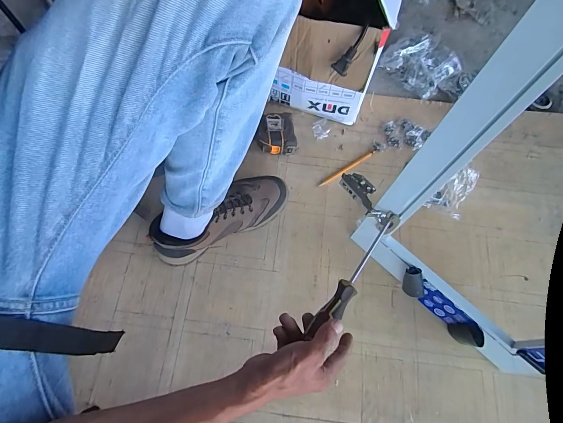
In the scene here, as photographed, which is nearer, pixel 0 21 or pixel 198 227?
pixel 198 227

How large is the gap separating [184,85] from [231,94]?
1.96 inches

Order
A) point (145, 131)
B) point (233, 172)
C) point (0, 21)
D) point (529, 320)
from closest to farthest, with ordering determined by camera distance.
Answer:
point (145, 131) < point (233, 172) < point (529, 320) < point (0, 21)

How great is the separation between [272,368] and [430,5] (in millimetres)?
960

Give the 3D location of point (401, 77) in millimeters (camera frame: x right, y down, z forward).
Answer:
(275, -309, 757)

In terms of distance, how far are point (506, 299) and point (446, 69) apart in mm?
502

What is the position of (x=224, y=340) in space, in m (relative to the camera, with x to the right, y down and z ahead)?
(-0.096, 0.215, 0.550)

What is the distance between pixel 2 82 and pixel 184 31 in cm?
15.5

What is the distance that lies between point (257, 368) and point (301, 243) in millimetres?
303

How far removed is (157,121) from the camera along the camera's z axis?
291mm

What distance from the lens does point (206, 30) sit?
24.5 centimetres

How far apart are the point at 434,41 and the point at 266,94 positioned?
571mm

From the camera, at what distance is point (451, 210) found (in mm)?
622

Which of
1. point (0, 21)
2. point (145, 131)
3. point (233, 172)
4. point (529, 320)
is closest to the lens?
point (145, 131)

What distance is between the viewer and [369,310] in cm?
57.6

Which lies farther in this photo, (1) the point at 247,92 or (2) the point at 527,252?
(2) the point at 527,252

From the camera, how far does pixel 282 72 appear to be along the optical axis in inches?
24.46

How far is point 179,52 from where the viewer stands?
9.92 inches

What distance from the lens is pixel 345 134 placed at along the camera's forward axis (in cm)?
70.8

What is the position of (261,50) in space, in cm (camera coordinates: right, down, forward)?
(-1.6, -13.5, 27.6)

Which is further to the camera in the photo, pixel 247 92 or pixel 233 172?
pixel 233 172

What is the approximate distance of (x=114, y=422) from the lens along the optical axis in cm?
27.5

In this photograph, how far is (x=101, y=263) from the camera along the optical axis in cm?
58.2
